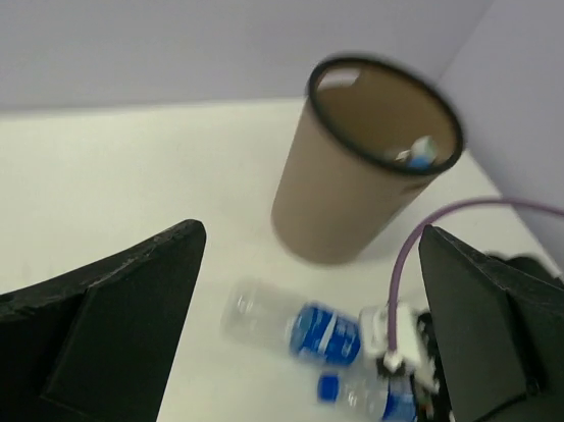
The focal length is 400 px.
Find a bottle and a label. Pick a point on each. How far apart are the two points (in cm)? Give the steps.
Bottle: at (266, 316), depth ≈ 51.3 cm
Label: at (324, 336), depth ≈ 46.1 cm
Gap across the image ≈ 7.5 cm
Depth gap = 51.3 - 46.1 = 5.2 cm
Total distance = √(gap across the image² + depth gap²) = √(7.5² + 5.2²) = 9.1 cm
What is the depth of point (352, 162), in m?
0.408
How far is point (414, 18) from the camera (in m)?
0.781
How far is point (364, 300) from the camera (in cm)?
57.8
